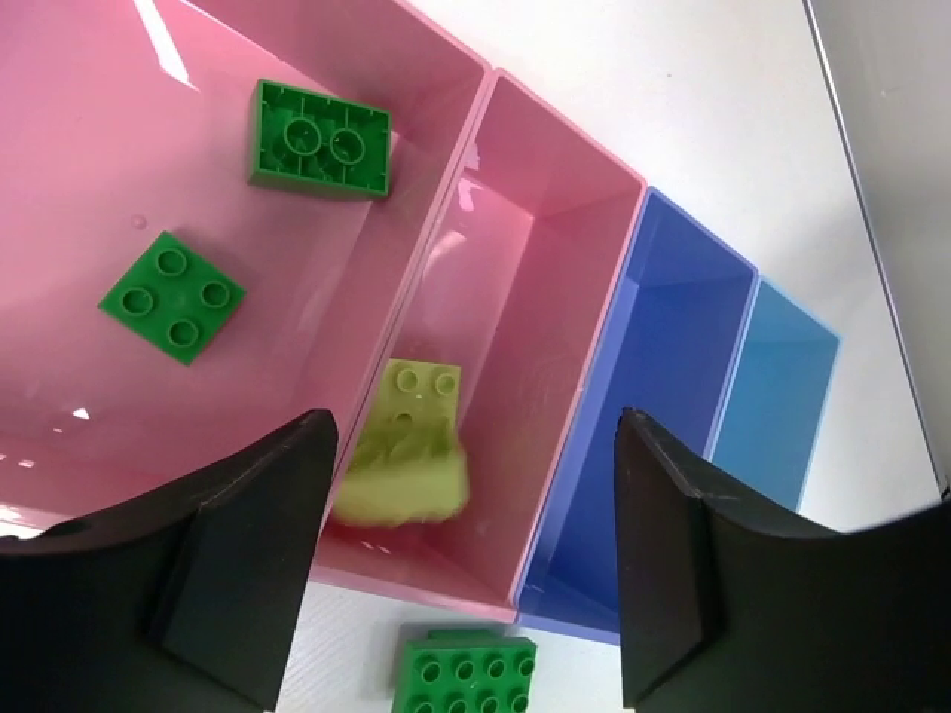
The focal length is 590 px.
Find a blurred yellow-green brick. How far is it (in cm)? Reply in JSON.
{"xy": [404, 447], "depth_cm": 20.2}
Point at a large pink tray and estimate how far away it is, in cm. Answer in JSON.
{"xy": [91, 401], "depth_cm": 19.1}
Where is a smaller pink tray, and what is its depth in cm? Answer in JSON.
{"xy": [549, 269], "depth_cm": 25.2}
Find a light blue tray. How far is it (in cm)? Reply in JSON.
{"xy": [780, 385], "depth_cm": 30.5}
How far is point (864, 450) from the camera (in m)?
0.441
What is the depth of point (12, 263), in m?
0.180
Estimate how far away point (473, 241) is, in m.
0.263
